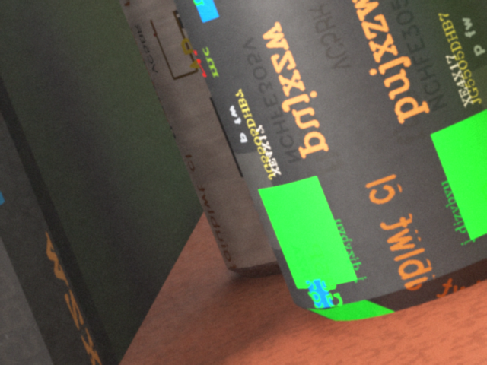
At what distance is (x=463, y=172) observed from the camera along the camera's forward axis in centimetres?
41.5

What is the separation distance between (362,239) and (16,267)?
0.080 metres

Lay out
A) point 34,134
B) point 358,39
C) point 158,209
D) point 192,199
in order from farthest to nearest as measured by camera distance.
point 192,199, point 158,209, point 34,134, point 358,39

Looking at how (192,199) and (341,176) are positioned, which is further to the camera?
(192,199)

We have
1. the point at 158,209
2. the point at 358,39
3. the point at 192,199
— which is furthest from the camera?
the point at 192,199

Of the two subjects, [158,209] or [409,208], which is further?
[158,209]

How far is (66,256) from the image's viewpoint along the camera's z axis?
49.5 cm

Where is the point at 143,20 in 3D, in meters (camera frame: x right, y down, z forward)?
(-0.030, -0.048, 0.535)

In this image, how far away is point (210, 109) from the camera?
52.9 centimetres

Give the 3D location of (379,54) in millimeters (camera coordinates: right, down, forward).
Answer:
(31, -29, 410)

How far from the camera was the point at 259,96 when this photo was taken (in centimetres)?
42.3

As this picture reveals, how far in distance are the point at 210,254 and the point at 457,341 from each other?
0.261 m

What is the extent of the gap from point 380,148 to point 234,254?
13.9 centimetres

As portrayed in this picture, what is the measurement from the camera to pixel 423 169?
0.414 m

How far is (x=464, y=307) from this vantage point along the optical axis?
0.405 meters

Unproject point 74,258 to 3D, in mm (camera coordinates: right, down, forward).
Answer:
(-46, 21, 495)

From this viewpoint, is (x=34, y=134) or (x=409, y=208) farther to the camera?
(x=34, y=134)

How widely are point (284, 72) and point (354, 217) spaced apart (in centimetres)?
3.7

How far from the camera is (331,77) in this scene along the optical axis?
0.412m

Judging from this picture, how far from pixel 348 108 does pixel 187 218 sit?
30.0 cm

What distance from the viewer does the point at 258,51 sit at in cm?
41.8

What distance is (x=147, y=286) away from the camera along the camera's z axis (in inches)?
22.76

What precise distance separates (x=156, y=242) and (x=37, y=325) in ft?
0.704
